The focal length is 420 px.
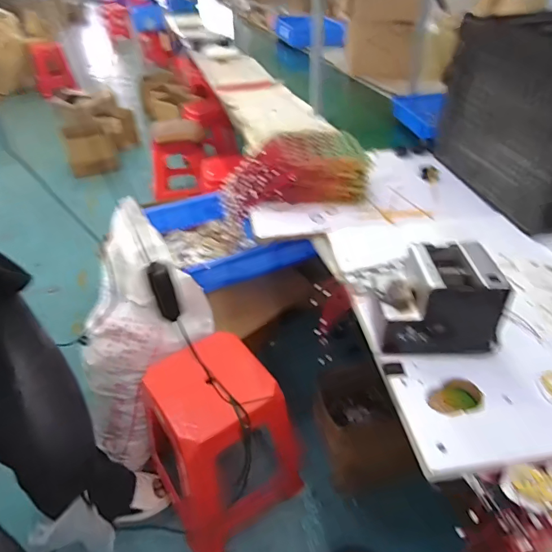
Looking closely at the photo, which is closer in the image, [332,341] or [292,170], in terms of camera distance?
[292,170]

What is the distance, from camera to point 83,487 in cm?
99.0

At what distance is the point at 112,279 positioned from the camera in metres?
1.10

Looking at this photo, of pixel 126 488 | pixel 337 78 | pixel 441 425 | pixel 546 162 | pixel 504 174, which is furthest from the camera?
pixel 337 78

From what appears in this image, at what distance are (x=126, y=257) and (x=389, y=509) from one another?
1.01 metres

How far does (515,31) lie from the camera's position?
938 millimetres

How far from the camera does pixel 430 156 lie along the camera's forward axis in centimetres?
129.6

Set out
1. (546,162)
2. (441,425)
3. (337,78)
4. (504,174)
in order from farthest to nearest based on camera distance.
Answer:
(337,78)
(504,174)
(546,162)
(441,425)

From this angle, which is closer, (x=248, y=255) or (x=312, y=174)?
(x=312, y=174)

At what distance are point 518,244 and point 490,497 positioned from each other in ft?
1.87

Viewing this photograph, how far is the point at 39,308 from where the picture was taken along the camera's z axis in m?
2.16

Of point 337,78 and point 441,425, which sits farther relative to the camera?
point 337,78

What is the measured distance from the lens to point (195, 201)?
155.6 centimetres

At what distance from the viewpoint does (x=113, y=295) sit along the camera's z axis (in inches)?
42.42

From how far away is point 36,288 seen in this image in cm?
216.0

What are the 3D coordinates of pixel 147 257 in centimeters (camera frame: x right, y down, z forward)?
(-34.7, -5.1, 111.9)

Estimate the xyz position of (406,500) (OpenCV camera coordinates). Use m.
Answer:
(0.362, 0.626, 1.220)

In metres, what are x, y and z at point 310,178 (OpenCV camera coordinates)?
(0.087, -0.251, 1.062)

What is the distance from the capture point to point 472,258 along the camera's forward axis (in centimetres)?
69.0

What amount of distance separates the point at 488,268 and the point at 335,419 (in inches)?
30.64

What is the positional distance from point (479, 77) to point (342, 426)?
1.04 meters

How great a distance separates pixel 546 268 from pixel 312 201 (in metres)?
0.54

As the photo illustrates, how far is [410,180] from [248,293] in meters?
0.63
